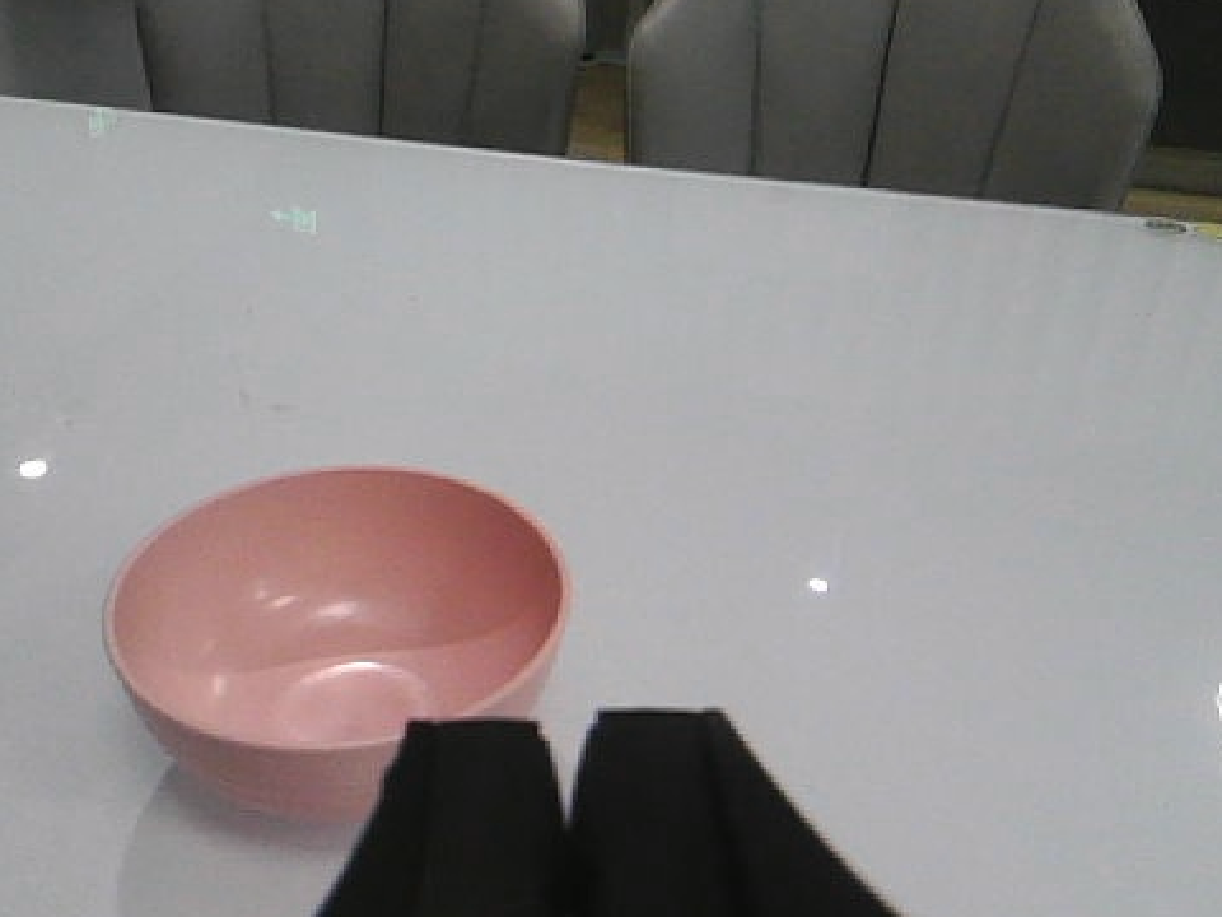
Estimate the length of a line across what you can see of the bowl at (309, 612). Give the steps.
Physical span ≈ 13.2 cm
Edges: (159, 735), (519, 510)
Span in the image = sqrt((519 - 159)^2 + (735 - 510)^2) = 425 px
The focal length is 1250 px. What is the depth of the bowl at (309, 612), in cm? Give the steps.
Depth = focal length * physical span / span in the image = 1250 * 13.2 / 425 = 38.8 cm
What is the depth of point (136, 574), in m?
0.374
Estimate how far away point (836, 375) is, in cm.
62.1
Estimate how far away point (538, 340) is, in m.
0.645
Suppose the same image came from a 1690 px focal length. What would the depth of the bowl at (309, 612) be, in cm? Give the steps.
Depth = focal length * physical span / span in the image = 1690 * 13.2 / 425 = 52.5 cm
